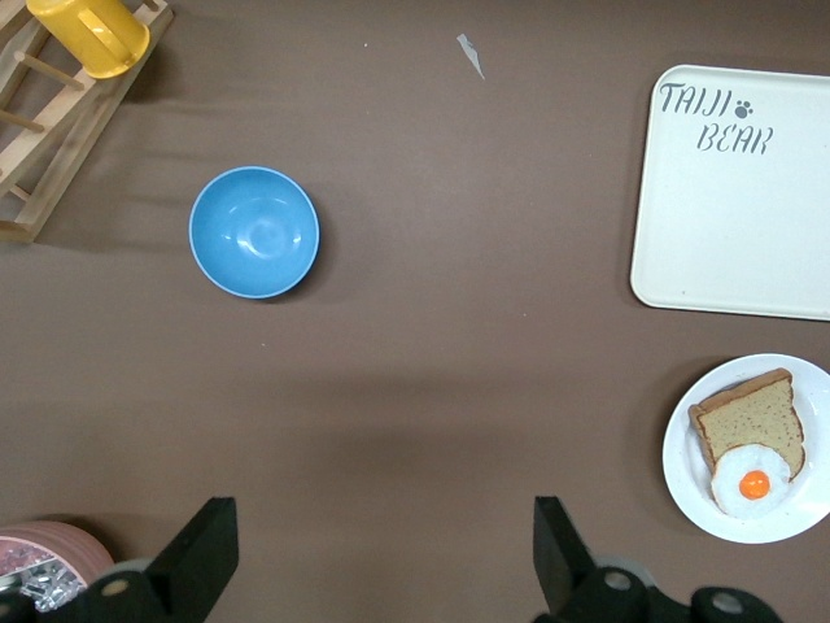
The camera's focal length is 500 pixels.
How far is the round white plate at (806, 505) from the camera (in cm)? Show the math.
Physical span ≈ 21.5 cm
Edges: (746, 357), (746, 543)
Span in the image = 543 - 357 = 186 px
Distance = focal length × physical span / span in the image = 500 × 21.5 / 186 = 57.8 cm
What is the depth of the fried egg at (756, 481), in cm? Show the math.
Physical span ≈ 8.5 cm
Edges: (712, 481), (789, 481)
Span in the image = 789 - 712 = 77 px
Distance = focal length × physical span / span in the image = 500 × 8.5 / 77 = 55.2 cm
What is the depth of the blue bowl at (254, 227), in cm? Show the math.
Physical span ≈ 13.8 cm
Edges: (254, 166), (254, 297)
Span in the image = 297 - 166 = 131 px
Distance = focal length × physical span / span in the image = 500 × 13.8 / 131 = 52.7 cm
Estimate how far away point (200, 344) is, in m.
0.58
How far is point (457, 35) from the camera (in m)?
0.55
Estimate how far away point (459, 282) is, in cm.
57.6
